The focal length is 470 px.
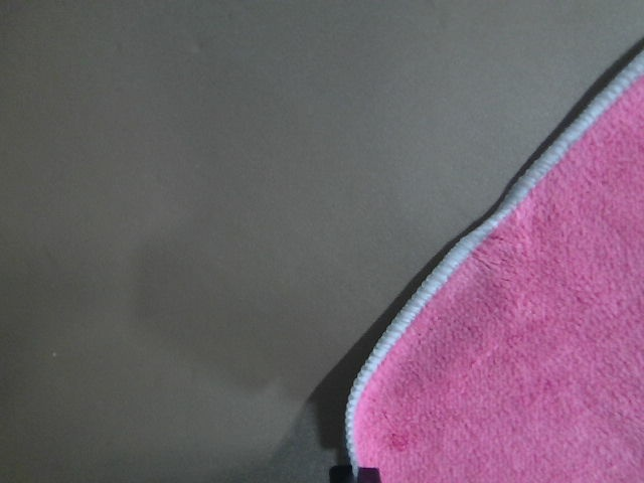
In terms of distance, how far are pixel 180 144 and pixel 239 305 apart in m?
0.064

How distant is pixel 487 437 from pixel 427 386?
0.031 metres

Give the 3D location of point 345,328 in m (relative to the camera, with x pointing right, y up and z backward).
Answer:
(0.009, -0.032, -0.177)

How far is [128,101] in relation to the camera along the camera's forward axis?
0.572 ft

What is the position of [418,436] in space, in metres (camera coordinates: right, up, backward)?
(0.037, -0.074, -0.180)

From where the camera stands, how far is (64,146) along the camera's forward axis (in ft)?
0.570

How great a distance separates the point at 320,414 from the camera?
0.583 ft

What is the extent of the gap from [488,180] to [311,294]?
80 mm

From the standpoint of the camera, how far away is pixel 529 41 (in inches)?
7.02

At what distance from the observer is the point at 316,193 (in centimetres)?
17.6

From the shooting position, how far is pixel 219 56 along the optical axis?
0.175 metres

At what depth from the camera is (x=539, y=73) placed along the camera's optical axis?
179 mm

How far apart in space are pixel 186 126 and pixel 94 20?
52mm

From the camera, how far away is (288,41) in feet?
0.577

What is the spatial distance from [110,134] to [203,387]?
0.101 meters

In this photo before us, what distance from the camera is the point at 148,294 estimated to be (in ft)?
0.574

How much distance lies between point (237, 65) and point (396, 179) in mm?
73

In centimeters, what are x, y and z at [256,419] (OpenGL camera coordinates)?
(-2.5, -6.6, -17.7)
